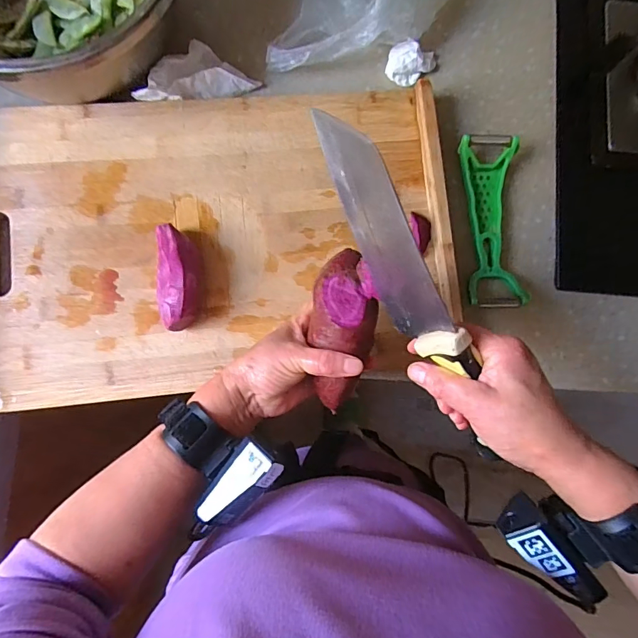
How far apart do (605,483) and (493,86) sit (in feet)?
1.48

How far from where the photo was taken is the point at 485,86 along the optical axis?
1.640ft

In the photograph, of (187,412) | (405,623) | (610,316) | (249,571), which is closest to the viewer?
(405,623)

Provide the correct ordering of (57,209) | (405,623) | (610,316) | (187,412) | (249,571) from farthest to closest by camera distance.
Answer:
(610,316), (57,209), (187,412), (249,571), (405,623)

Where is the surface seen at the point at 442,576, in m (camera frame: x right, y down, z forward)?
(0.069, 0.144, 0.239)

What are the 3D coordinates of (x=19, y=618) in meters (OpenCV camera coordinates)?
(-0.163, 0.163, 0.232)

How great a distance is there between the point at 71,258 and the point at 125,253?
0.05 m

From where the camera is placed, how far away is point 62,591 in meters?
0.26

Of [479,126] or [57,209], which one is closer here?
[57,209]

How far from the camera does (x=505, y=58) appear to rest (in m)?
0.51

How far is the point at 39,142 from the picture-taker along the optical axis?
0.42 metres

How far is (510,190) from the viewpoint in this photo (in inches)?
19.11

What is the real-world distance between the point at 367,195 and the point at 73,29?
15.09 inches

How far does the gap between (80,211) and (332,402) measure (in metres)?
0.31

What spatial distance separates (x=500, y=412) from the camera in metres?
0.26

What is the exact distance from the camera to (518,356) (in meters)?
0.27

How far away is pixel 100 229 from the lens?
1.389ft

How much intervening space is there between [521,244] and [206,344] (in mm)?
362

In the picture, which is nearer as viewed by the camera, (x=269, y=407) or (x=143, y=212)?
(x=269, y=407)

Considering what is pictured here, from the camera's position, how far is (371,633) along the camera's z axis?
19.6 cm

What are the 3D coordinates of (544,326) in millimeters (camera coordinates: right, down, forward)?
(248, 9, 468)

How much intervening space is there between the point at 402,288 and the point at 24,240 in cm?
36.7

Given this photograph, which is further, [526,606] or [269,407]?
[269,407]
